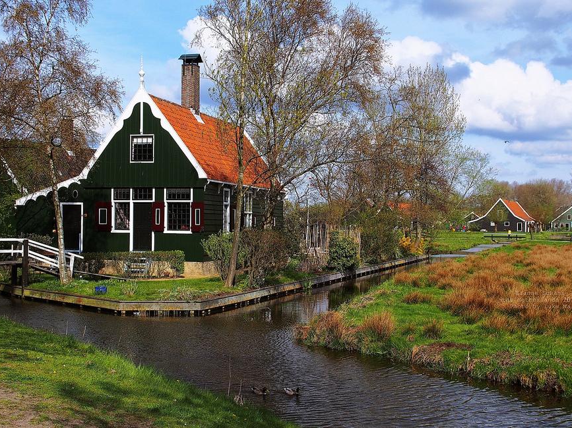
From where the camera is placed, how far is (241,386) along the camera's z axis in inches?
385

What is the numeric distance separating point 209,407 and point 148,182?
17451 mm

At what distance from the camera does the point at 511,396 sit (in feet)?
31.0

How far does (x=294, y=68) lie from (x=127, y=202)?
29.3 feet

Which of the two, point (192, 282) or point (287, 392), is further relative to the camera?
point (192, 282)

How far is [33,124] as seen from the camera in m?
20.2

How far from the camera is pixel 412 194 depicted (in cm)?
4022

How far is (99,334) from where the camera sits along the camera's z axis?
44.7 ft

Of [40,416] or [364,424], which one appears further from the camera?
[364,424]

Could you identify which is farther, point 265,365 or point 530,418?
point 265,365

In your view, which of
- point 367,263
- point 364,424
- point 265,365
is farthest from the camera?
point 367,263

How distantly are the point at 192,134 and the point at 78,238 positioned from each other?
6.58 m

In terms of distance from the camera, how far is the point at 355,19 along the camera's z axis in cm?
2119

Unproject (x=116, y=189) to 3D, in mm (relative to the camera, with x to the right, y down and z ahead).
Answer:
(-6977, -991, 24423)

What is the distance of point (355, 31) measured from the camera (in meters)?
21.0

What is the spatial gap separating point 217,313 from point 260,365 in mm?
5805

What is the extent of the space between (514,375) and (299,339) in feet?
16.2

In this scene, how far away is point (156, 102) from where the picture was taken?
24344mm

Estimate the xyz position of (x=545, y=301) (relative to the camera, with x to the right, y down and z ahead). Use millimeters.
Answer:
(5859, 1976, 13594)

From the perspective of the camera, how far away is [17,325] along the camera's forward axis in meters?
11.8

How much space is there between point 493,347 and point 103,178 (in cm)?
1808

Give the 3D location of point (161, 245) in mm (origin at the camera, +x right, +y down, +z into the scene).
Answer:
(-4923, 1269, 23586)

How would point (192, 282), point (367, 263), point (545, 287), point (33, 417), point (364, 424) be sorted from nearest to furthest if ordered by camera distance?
1. point (33, 417)
2. point (364, 424)
3. point (545, 287)
4. point (192, 282)
5. point (367, 263)
